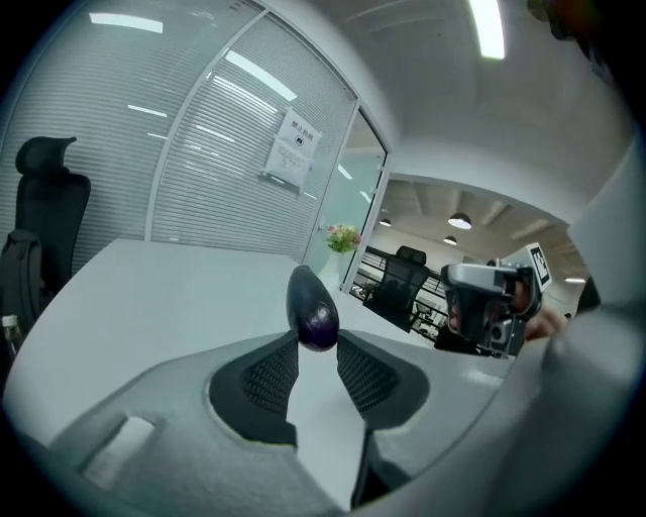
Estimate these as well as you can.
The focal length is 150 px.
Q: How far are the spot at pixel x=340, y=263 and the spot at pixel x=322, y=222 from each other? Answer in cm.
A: Around 84.0 cm
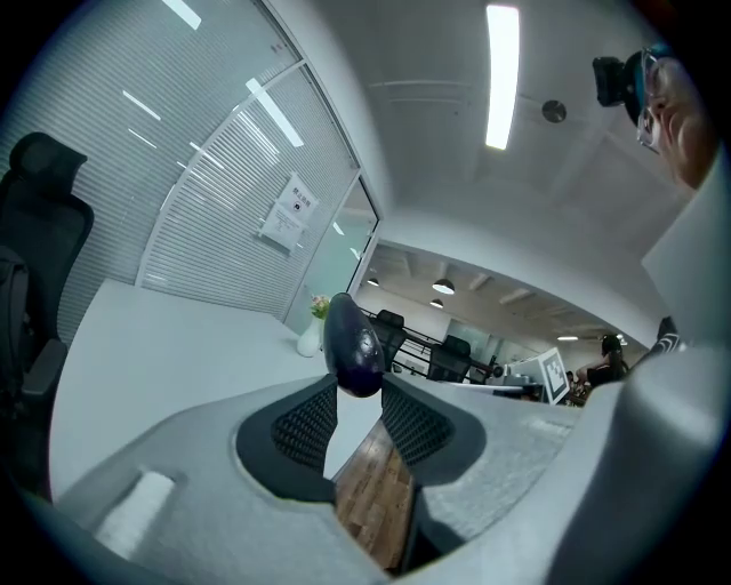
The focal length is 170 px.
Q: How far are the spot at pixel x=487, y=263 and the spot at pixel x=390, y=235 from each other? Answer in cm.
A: Around 144.4 cm
